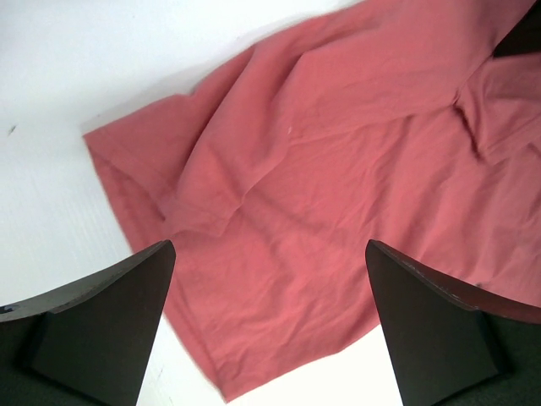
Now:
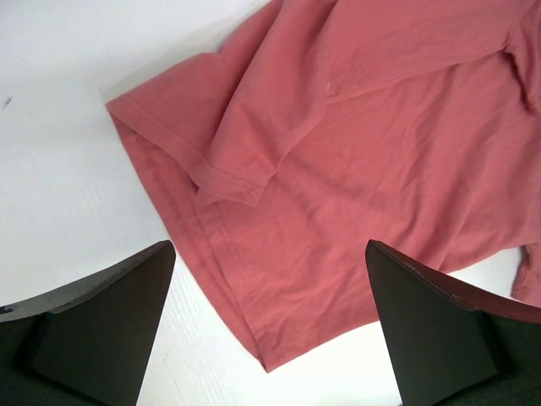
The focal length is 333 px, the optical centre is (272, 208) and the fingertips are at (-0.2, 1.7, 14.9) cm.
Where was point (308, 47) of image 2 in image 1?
[273, 94]
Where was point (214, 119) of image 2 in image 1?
[182, 155]
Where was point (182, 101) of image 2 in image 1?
[155, 137]
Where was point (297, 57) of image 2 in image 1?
[263, 102]
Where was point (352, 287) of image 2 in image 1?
[313, 319]
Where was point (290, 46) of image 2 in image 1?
[257, 93]
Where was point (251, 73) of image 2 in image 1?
[219, 115]
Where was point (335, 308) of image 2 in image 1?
[296, 339]
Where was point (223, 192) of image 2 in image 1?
[189, 222]
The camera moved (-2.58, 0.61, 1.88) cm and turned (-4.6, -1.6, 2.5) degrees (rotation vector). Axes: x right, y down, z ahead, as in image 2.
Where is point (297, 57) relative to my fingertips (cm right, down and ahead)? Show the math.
Match in image 1: (263, 102)
Lens distortion: small
With the camera's turn undone = (263, 102) rotated by (4.6, 1.6, -2.5) degrees = (267, 72)
Parallax in x = 267 − 297 = -30 px
Pixels from centre = 267 − 272 = -5 px
Depth = (focal length × move right − pixels from centre × move ahead) ÷ parallax = (333 × (-2.58) − (-5) × 1.88) ÷ (-30) = (-859.14 − (-9.4)) ÷ (-30) = -849.74 ÷ (-30) = 28.3 cm
Right of the camera = (x − centre x) × depth ÷ focal length = (297 − 272) × 28.3 ÷ 333 = 2.1 cm
Down from the camera = (y − centre y) × depth ÷ focal length = (57 − 208) × 28.3 ÷ 333 = -12.8 cm
Offset = (right, down, depth) − fingertips = (2.1, -12.8, 28.3) − (-0.2, 1.7, 14.9) = (2.3, -14.5, 13.4) cm
Would the fingertips close on that exact spot? no
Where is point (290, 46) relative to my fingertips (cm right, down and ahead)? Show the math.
Match in image 1: (257, 93)
Lens distortion: small
With the camera's turn undone = (257, 93) rotated by (4.6, 1.6, -2.5) degrees = (260, 63)
Parallax in x = 260 − 290 = -30 px
Pixels from centre = 260 − 272 = -12 px
Depth = (focal length × move right − pixels from centre × move ahead) ÷ parallax = (333 × (-2.58) − (-12) × 1.88) ÷ (-30) = (-859.14 − (-22.56)) ÷ (-30) = -836.58 ÷ (-30) = 27.9 cm
Right of the camera = (x − centre x) × depth ÷ focal length = (290 − 272) × 27.9 ÷ 333 = 1.5 cm
Down from the camera = (y − centre y) × depth ÷ focal length = (46 − 208) × 27.9 ÷ 333 = -13.6 cm
Offset = (right, down, depth) − fingertips = (1.5, -13.6, 27.9) − (-0.2, 1.7, 14.9) = (1.7, -15.3, 13.0) cm
Would the fingertips close on that exact spot? no
